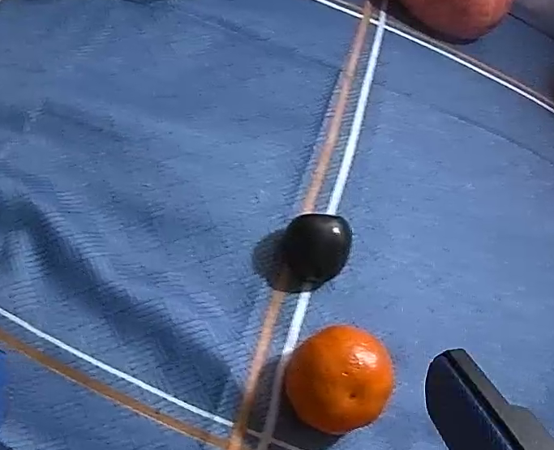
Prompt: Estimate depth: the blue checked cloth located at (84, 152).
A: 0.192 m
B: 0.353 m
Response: A

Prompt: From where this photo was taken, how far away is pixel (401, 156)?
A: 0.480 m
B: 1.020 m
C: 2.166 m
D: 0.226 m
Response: D

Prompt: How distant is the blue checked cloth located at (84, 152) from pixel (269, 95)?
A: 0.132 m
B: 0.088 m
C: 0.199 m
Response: B

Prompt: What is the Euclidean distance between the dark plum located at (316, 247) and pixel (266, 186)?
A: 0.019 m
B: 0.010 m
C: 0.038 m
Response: C

